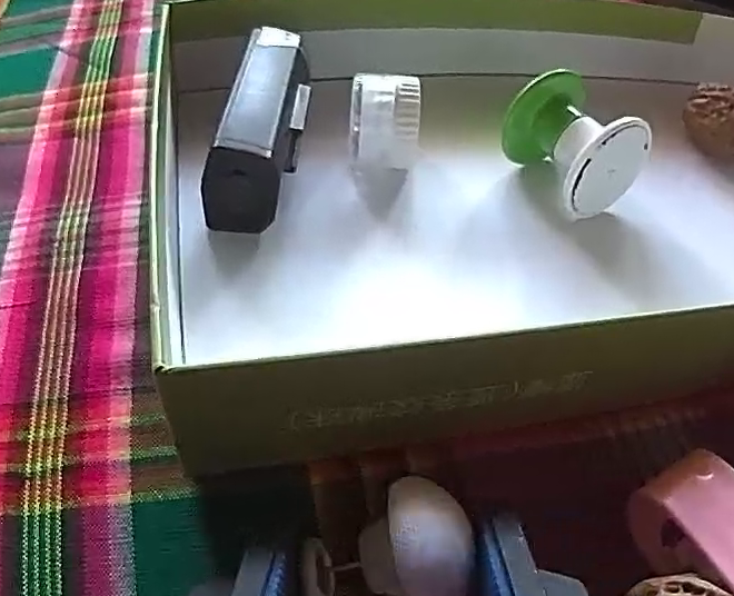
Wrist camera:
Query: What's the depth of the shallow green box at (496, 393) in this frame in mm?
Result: ~127 mm.
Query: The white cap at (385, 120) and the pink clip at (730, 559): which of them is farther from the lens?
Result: The white cap.
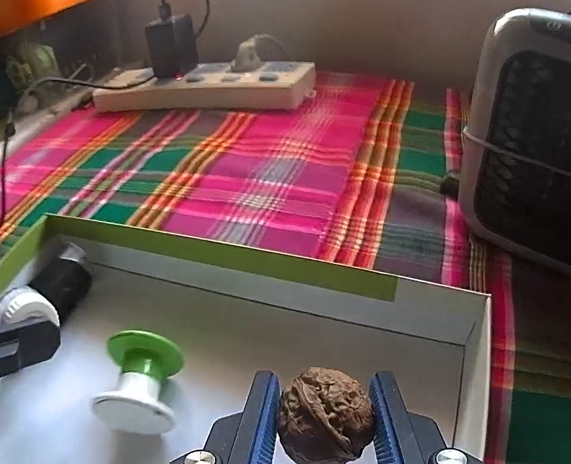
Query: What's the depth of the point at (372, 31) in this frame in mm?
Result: ~447 mm.
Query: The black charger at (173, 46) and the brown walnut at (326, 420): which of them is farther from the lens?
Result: The black charger.
